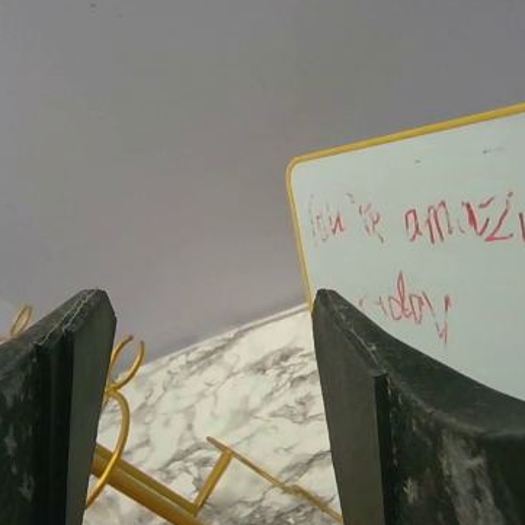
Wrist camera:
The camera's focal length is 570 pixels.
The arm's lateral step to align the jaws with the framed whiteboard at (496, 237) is 8.6 inches right.
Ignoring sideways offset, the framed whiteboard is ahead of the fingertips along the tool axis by 8.1 inches.
